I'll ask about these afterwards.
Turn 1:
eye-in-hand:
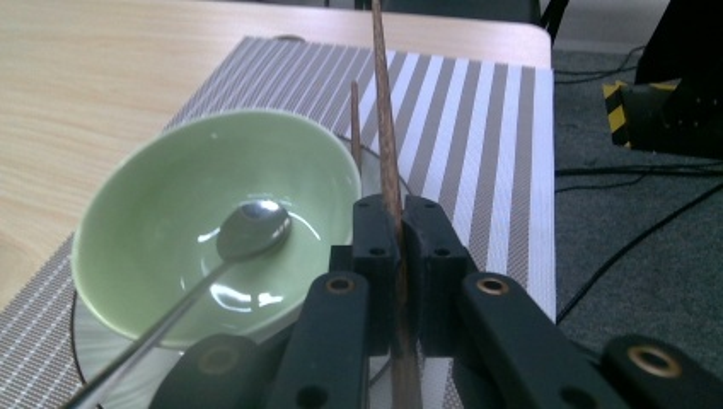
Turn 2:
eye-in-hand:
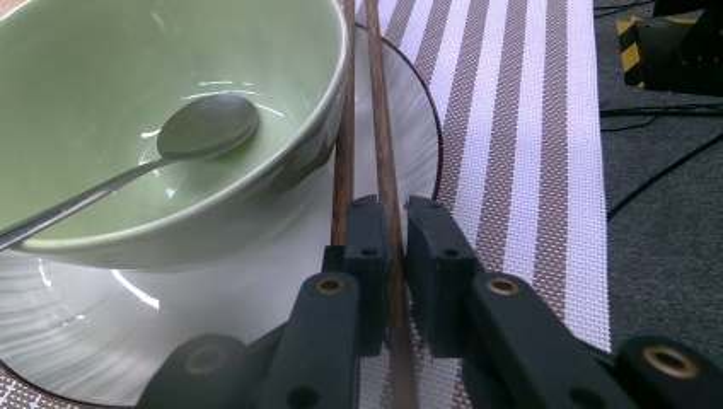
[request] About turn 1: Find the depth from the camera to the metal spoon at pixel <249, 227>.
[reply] About 20.1 cm.
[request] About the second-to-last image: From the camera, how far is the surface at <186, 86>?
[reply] Depth: 33.9 cm.
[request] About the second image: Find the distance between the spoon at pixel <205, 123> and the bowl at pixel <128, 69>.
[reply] That's roughly 3.8 cm.
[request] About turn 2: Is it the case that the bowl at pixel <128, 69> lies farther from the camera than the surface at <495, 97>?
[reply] No
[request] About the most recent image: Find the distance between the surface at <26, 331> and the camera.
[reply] Depth: 12.0 cm.
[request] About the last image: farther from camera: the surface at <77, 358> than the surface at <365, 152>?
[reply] No
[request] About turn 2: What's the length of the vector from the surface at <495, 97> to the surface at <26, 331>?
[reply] About 21.1 cm, straight-line.
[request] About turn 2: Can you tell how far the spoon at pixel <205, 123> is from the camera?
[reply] Approximately 15.1 cm.
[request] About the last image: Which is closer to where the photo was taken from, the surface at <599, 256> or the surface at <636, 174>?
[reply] Should be the surface at <599, 256>.
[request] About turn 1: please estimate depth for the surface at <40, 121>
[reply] It's about 32.4 cm away.
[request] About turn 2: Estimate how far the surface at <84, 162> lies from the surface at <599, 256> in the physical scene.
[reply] I get 19.9 cm.
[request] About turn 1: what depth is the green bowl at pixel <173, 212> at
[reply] That's 19.5 cm.
